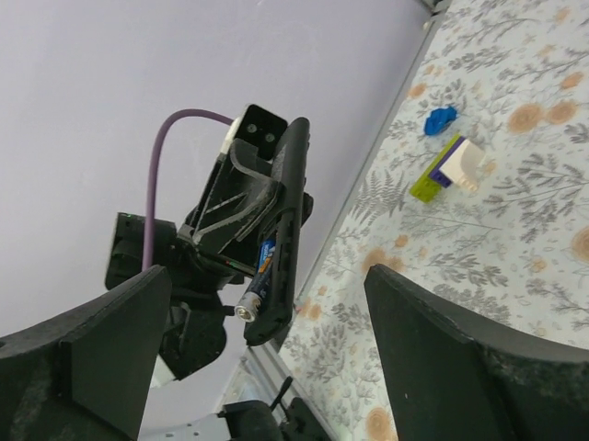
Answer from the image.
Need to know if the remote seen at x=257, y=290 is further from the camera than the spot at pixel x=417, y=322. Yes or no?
yes
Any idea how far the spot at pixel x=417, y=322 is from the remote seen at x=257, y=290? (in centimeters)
That's roughly 9.8 centimeters.
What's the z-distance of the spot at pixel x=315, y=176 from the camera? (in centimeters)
That's 77.4 centimeters.
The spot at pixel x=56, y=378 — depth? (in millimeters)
About 69 millimeters.
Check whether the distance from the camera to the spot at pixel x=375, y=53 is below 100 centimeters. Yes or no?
yes
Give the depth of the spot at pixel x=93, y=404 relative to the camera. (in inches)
Around 3.3 inches.
